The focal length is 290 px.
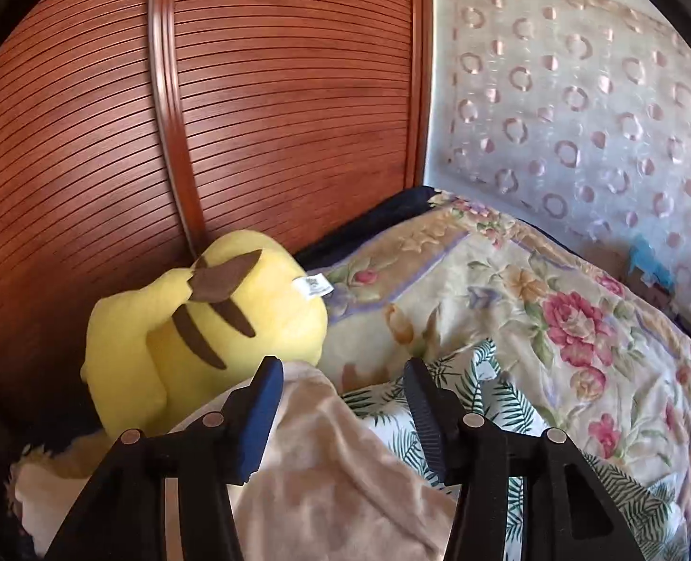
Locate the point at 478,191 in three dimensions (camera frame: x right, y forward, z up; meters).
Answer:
(0.760, 1.523, 0.514)

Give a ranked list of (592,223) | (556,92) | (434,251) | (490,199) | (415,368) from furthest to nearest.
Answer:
(490,199) → (592,223) → (556,92) → (434,251) → (415,368)

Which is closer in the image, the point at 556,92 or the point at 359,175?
the point at 359,175

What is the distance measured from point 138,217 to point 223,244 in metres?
0.218

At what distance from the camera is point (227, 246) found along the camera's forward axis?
0.360m

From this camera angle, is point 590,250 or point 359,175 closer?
point 359,175

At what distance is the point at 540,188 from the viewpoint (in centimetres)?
122.3

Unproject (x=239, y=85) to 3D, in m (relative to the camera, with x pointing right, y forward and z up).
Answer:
(-0.182, 0.402, 0.338)

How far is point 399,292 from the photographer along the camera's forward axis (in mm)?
561

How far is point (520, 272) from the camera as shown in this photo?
66.2 centimetres

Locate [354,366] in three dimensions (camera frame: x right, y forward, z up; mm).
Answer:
(14, 440, -132)

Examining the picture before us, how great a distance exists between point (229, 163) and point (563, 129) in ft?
4.740

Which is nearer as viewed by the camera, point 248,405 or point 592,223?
point 248,405

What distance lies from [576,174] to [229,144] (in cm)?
147.3

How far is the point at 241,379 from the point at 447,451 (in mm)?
257

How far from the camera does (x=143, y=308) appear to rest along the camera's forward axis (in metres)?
0.248

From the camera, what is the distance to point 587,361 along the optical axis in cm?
43.6

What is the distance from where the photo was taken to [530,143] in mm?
1156

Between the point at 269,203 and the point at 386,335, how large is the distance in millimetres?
343

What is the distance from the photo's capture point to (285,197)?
0.593 metres

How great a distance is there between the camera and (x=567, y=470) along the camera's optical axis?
5.0 cm

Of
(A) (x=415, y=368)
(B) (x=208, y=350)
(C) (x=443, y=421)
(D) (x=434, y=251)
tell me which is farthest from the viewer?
(D) (x=434, y=251)

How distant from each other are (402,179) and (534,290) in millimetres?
493
